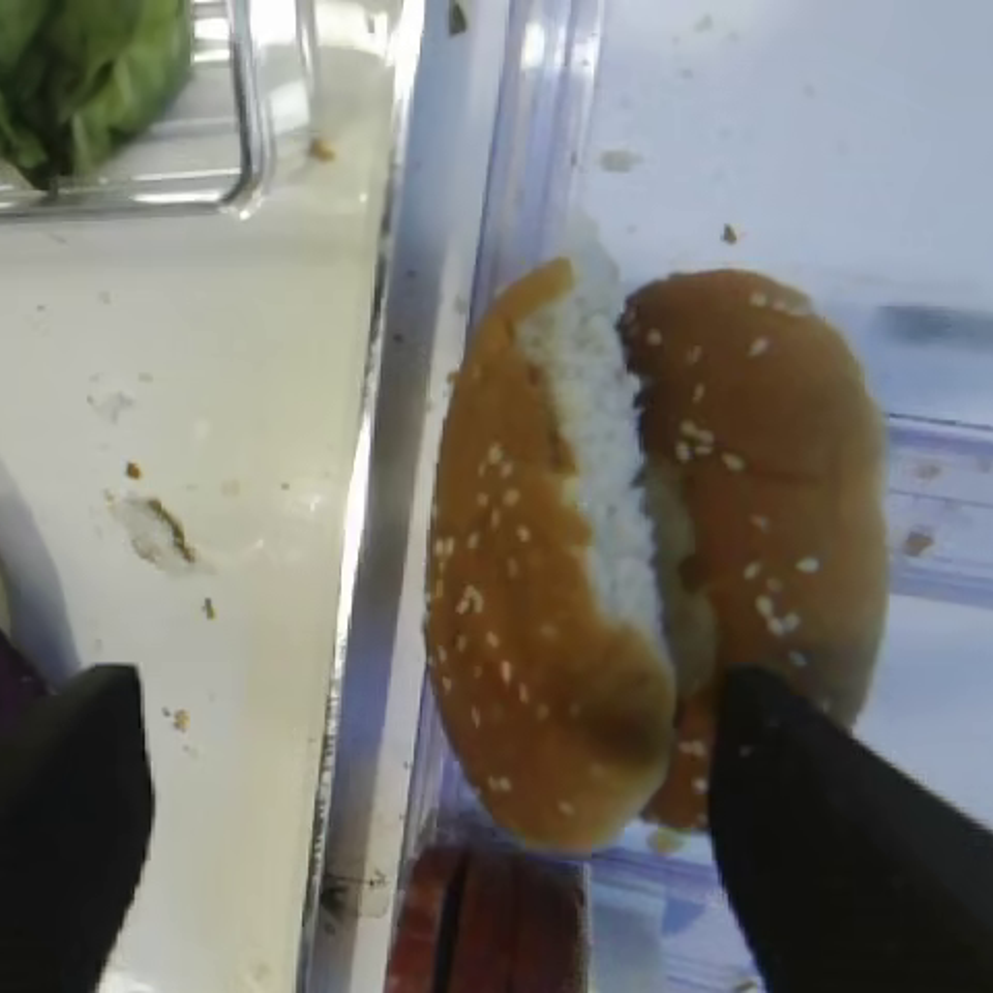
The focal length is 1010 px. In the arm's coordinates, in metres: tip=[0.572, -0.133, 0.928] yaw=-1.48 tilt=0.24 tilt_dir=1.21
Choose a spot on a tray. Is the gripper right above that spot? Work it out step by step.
Tray: at (234, 133)
Where the gripper would land: (467, 653)
Error right in the picture ≈ -0.064 m
Error up in the picture ≈ 0.073 m
Picture right, in the arm's axes = (cos(yaw), sin(yaw)) = (cos(-1.48), sin(-1.48)) = (0.091, -0.996)
Picture up, in the arm's axes = (-sin(yaw), cos(yaw)) = (0.996, 0.091)
Move = error right × picture right + error up × picture up = -0.064 × (0.091, -0.996) + 0.073 × (0.996, 0.091) = (0.067, 0.070) m
New position = tip + move = (0.572, -0.133) + (0.067, 0.070) = (0.639, -0.063) m
Length of the move = √(0.067² + 0.070²) = 0.097 m
Lined up (within 0.02 m)? 0.097 ≥ 0.02, so no
